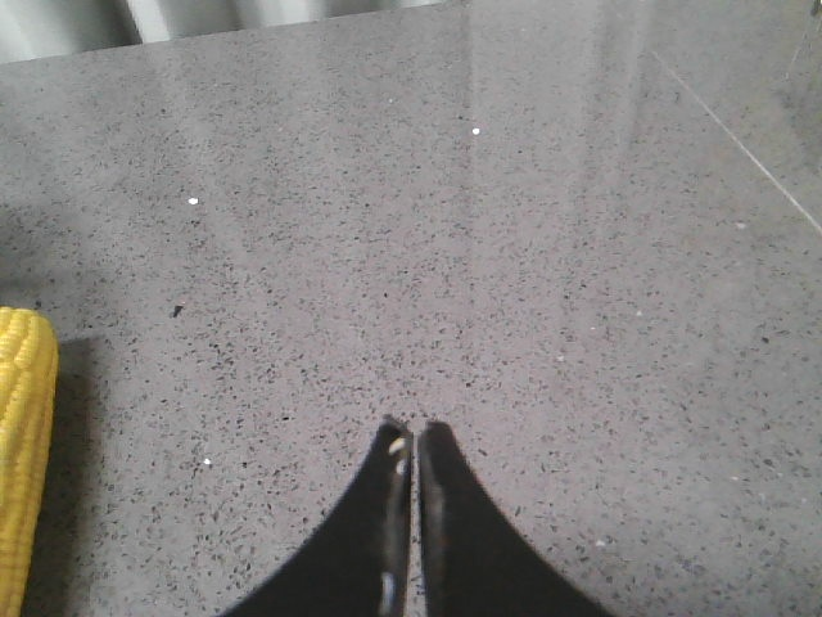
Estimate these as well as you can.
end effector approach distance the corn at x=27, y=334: 16 cm.
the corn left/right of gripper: Left.
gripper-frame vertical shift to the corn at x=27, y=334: 4 cm down.
